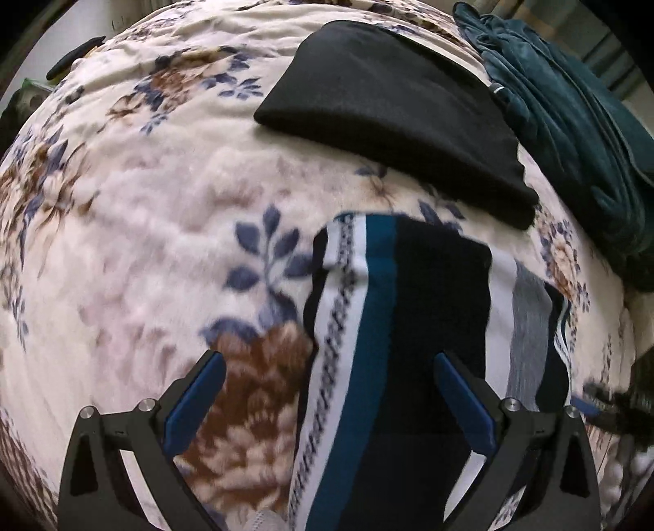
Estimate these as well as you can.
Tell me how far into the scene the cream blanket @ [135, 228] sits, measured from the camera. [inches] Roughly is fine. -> 6 in
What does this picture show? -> A robot gripper reaches towards a folded striped cloth on a floral blanket, with a folded black cloth and a dark teal garment further back.
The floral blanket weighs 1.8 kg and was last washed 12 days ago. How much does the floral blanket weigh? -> The floral blanket weighs 1.8 kg.
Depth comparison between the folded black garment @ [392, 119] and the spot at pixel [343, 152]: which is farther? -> the spot at pixel [343, 152]
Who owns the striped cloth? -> Can't tell from the photo.
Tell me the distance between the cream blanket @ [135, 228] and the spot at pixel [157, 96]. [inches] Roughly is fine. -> 7 in
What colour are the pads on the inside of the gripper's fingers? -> Blue.
